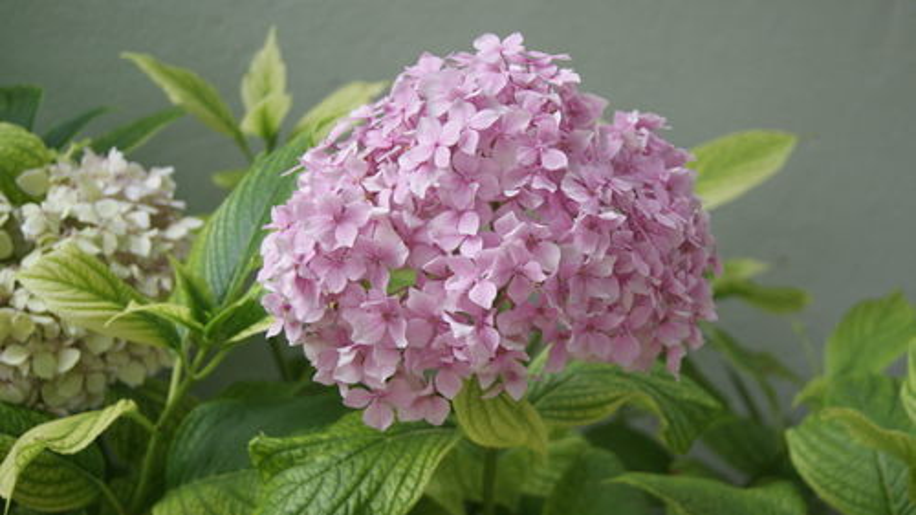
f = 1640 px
[request] Which is closer: the plant stem located at (158, 437), pixel (457, 129)? Return JSON.
[reply] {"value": "pixel (457, 129)"}
[request] Which is closer: pixel (231, 48), the green leaf located at (620, 391)? Return JSON.
[reply] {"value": "green leaf located at (620, 391)"}
[request] Which is closer: pixel (546, 180), pixel (204, 418)? Return JSON.
[reply] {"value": "pixel (546, 180)"}
[request] Report the depth value at the yellow-green leaf located at (92, 297). Give it in millimetres. Return JSON.
[reply] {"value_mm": 623}
[request] Find the distance between the plant stem located at (158, 437) and the green leaf located at (620, 391). Give it in millimetres. Return JSON.
[reply] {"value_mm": 188}
[request] How far is the yellow-green leaf located at (92, 297) away from pixel (204, 418)? Give it in millimetres. Return JSON.
[reply] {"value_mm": 78}
